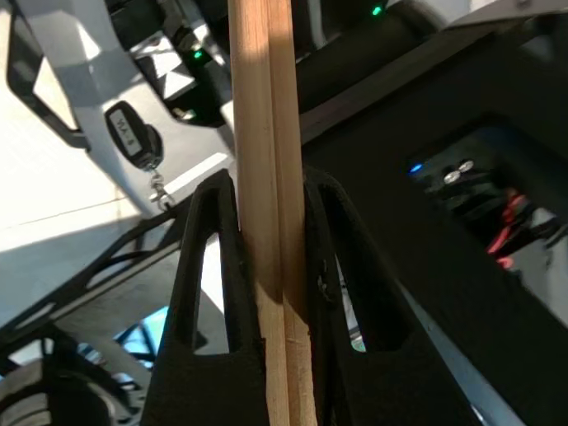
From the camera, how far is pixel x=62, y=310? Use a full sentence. The distance from the camera to pixel x=62, y=310 is 34.5 centimetres.
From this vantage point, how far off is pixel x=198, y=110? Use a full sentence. Measured from the camera, pixel x=198, y=110 is 68.6 centimetres away.
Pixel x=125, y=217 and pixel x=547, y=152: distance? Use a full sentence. Pixel x=125, y=217 and pixel x=547, y=152 sit about 97.2 centimetres from each other.
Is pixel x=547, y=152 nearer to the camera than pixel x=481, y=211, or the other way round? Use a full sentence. Looking at pixel x=481, y=211 and pixel x=547, y=152, what sits nearer the lens is pixel x=547, y=152.
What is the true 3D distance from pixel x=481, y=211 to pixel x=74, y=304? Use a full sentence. The 3D distance between pixel x=481, y=211 and pixel x=74, y=304 comes to 32.2 centimetres.
